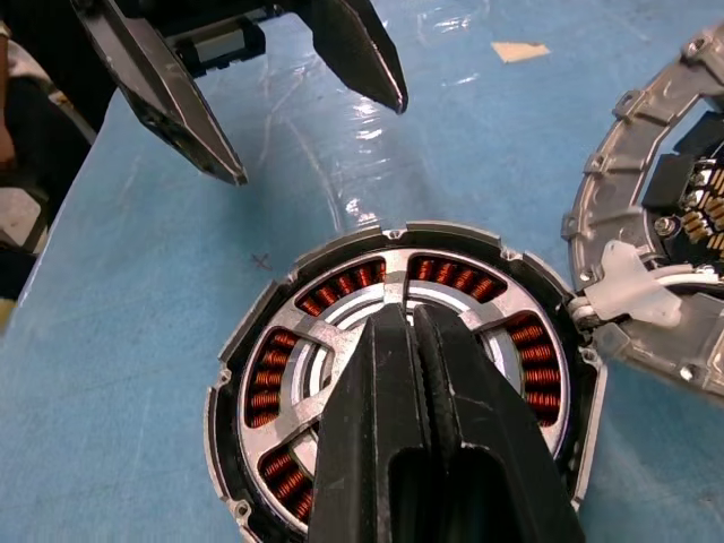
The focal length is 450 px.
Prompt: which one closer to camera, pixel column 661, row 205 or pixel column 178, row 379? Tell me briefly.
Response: Pixel column 661, row 205 is the nearer one.

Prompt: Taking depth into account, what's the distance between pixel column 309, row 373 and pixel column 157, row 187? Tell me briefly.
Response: Roughly 18.1 cm in a straight line.

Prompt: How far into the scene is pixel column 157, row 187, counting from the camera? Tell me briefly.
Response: About 25.0 cm from the camera.

